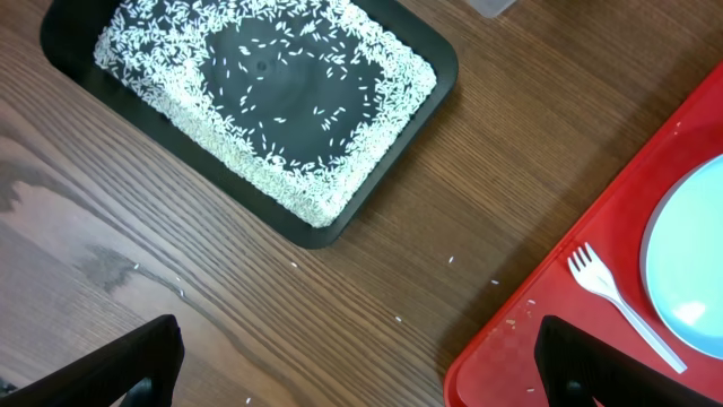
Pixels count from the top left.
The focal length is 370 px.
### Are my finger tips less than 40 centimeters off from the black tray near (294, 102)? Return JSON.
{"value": true}

